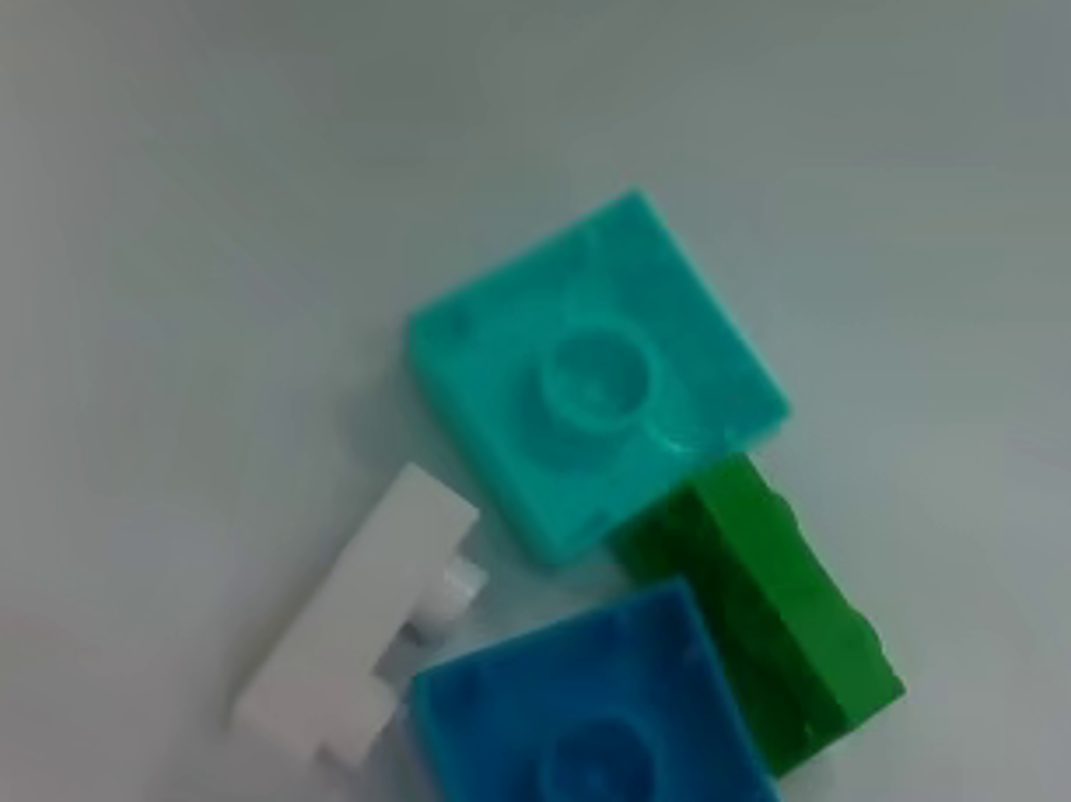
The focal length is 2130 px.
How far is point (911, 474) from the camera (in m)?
0.247
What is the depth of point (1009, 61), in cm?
26.8
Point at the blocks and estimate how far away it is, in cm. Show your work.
Pixel: (596, 372)
Opposite edges: (463, 460), (710, 295)
Size in pixels = √((710 - 463)² + (460 - 295)²) = 297 px
Real size ≈ 3.4 cm
Depth = focal length × real size / size in pixels = 2130 × 3.4 / 297 = 24.4 cm
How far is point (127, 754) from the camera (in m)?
0.223
